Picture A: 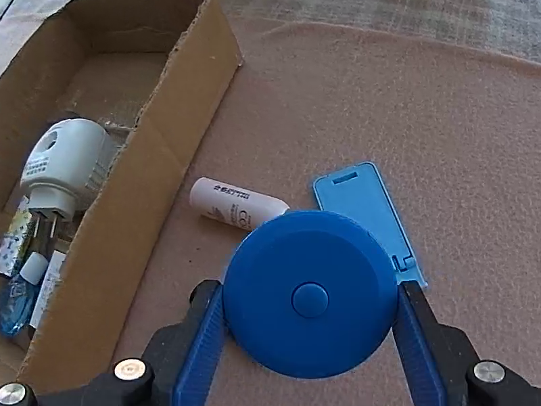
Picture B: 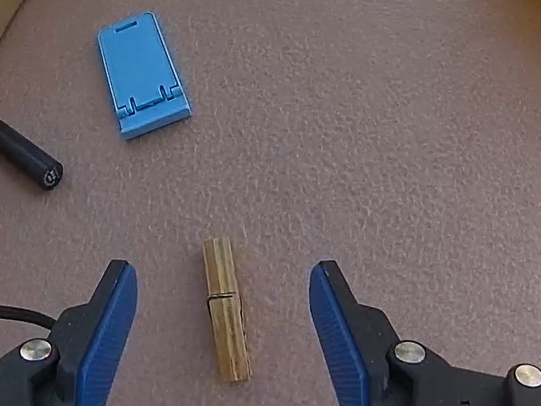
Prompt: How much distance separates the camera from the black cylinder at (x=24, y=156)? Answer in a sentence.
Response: The black cylinder at (x=24, y=156) has a depth from the camera of 19.6 centimetres.

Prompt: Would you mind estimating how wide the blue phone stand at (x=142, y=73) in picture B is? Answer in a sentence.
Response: A grasp on the blue phone stand at (x=142, y=73) in picture B requires a jaw opening of about 3.7 centimetres.

